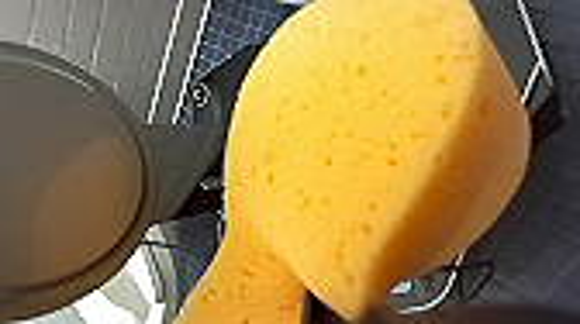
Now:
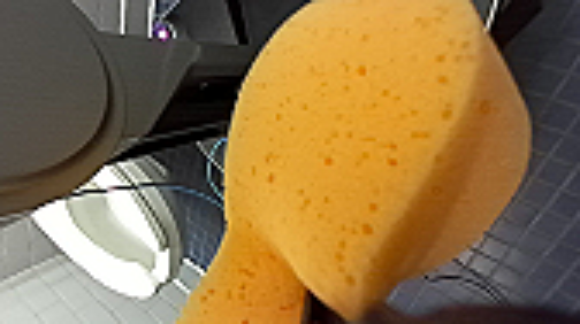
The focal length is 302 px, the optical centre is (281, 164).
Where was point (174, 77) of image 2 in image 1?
[201, 165]
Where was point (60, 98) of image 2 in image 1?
[95, 203]
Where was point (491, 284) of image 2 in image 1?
out of view
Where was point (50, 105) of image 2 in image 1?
[84, 210]
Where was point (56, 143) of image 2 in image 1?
[83, 247]
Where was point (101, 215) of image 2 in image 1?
hidden
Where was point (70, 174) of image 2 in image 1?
[88, 276]
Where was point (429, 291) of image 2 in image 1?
out of view
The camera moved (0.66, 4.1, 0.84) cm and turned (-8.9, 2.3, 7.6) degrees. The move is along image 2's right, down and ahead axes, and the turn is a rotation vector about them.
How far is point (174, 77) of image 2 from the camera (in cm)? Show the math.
In image 1: (201, 165)
Lens distortion: small
With the camera's turn undone = (201, 165) rotated by (8.9, -2.3, -7.6) degrees = (185, 129)
Disparity in y = 129 - 77 = 52 px
Pixels from centre = 129 - 164 = -35 px
Depth = (focal length × move down - pixels from centre × move ahead) / disparity = (302 × 4.1 - (-35) × 0.84) / 52 = (1238.2 - (-29.4)) / 52 = 1267.6 / 52 = 24.4 cm
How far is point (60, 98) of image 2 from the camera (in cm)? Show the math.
In image 1: (95, 203)
Lens distortion: small
With the camera's turn undone = (95, 203) rotated by (8.9, -2.3, -7.6) degrees = (85, 182)
Disparity in y = 182 - 98 = 84 px
Pixels from centre = 182 - 164 = 18 px
Depth = (focal length × move down - pixels from centre × move ahead) / disparity = (302 × 4.1 - 18 × 0.84) / 84 = (1238.2 - 15.12) / 84 = 1223.08 / 84 = 14.6 cm
